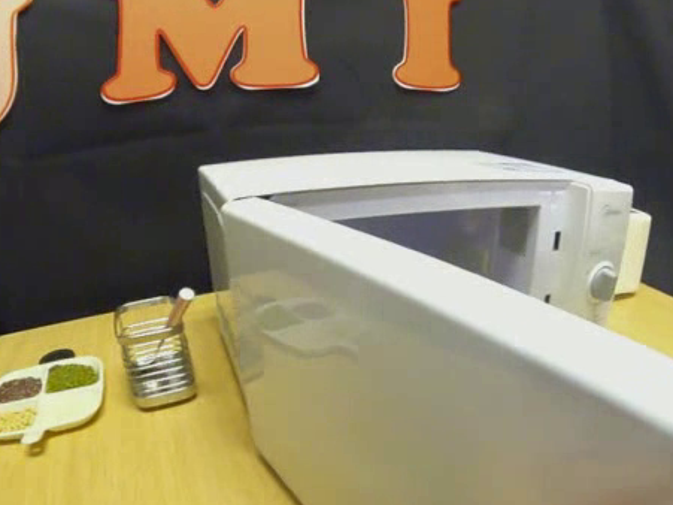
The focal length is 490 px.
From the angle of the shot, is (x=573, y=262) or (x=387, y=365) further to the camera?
(x=573, y=262)

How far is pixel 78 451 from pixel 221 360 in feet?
0.72

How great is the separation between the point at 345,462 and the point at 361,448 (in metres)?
0.03

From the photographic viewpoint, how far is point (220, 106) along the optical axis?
74.7cm

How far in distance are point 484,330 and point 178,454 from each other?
356mm

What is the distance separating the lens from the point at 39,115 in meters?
0.62

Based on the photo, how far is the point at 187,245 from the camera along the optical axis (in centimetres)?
79.9

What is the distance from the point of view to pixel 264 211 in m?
0.29

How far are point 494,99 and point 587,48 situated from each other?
357 mm

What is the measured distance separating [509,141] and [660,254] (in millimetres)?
469

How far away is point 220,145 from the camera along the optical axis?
30.31 inches

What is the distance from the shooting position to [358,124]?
0.86m

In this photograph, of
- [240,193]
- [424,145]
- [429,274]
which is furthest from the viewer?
[424,145]

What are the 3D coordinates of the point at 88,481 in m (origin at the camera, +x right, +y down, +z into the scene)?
(-0.221, 0.220, 0.333)

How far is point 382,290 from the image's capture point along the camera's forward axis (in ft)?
0.59

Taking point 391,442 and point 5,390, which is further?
point 5,390

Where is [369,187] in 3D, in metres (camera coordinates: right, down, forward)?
(0.024, -0.056, 0.354)

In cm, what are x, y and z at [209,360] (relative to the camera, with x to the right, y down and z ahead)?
(-15.6, 14.7, 55.4)

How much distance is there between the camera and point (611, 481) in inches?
3.94

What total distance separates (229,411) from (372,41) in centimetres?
75.2

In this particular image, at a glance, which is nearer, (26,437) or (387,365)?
(387,365)

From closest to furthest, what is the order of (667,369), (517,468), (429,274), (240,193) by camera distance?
1. (667,369)
2. (517,468)
3. (429,274)
4. (240,193)

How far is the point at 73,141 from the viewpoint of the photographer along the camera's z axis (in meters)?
0.66
